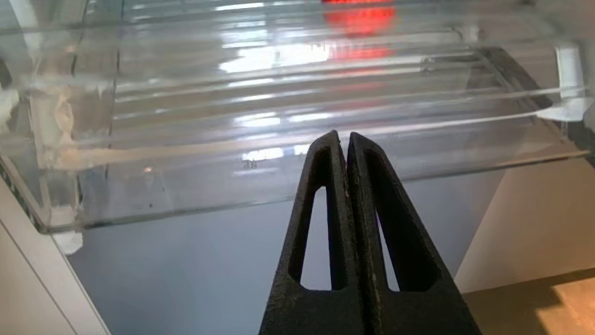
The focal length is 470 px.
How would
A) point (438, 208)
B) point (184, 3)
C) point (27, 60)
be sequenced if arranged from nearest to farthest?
point (27, 60) < point (184, 3) < point (438, 208)

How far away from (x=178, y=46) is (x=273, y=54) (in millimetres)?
53

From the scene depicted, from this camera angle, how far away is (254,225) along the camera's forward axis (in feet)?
2.115

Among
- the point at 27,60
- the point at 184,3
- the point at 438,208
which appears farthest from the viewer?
the point at 438,208

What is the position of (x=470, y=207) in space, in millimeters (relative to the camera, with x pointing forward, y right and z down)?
(724, 268, 61)

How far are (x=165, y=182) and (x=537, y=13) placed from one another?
10.84 inches

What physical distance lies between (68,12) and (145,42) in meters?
0.224

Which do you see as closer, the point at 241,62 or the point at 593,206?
the point at 241,62

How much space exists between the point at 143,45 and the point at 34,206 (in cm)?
14.1

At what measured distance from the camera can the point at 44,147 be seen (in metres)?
0.296

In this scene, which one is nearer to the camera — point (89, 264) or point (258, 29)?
point (258, 29)

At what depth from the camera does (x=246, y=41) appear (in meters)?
0.262

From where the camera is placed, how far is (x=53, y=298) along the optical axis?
0.817 m

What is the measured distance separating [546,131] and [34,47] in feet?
1.282

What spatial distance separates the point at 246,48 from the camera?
26.4 centimetres

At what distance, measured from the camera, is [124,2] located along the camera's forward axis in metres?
0.497

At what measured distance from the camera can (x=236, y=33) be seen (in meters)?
0.258

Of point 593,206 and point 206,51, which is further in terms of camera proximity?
point 593,206

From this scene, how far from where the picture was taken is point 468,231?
2.496 ft

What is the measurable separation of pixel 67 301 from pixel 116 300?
0.176 metres

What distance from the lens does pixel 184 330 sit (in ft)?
2.663

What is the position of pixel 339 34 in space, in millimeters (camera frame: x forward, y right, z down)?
(272, 24, -78)

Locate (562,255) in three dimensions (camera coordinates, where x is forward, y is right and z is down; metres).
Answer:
(1.026, 0.587, 0.193)
